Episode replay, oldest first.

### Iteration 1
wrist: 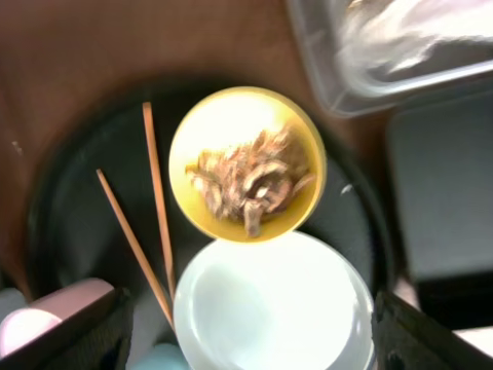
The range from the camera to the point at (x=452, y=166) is 27.3 cm.
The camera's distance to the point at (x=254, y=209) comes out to 27.8 cm.
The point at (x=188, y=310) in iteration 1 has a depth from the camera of 33.3 cm.

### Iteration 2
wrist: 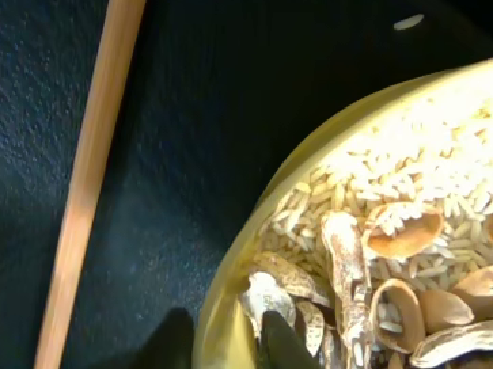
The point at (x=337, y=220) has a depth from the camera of 10.4 cm.
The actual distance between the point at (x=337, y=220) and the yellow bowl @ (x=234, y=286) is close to 2.8 cm.
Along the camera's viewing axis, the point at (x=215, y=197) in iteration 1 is 28.3 cm out.
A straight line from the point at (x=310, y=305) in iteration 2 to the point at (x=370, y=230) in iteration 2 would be 2.3 cm long.
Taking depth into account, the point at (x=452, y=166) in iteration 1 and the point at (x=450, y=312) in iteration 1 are 12.9 cm apart.
